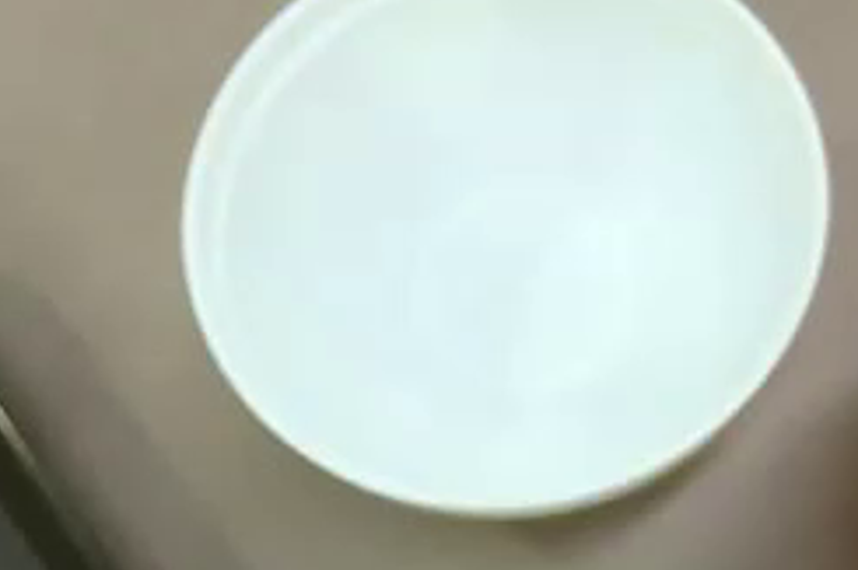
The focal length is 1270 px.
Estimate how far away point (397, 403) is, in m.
0.239
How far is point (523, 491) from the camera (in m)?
0.227
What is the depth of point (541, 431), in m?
0.236
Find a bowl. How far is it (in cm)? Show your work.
Pixel: (502, 211)
Opposite edges: (228, 78), (782, 354)
Span in pixels = sqrt((782 - 228)**2 + (354 - 78)**2) = 619 px
Physical span ~ 11.8 cm
Depth = focal length * physical span / span in pixels = 1270 * 11.8 / 619 = 24.2 cm
